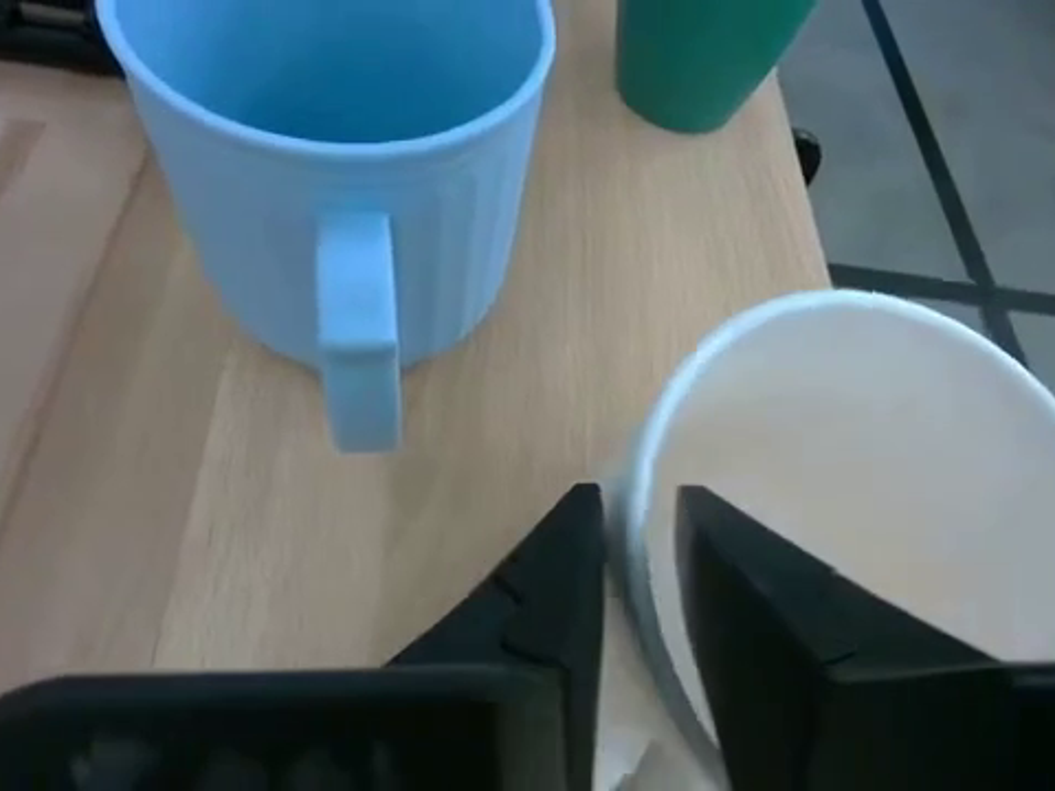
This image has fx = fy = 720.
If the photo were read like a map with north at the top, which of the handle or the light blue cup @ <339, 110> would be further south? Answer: The handle
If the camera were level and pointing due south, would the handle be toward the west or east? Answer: East
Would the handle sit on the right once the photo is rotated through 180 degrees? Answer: Yes
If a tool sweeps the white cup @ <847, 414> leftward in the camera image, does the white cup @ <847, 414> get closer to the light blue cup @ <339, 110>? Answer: Yes
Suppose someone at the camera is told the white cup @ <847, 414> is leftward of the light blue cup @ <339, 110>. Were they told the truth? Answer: No
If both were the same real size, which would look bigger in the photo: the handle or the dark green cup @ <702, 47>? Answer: The handle
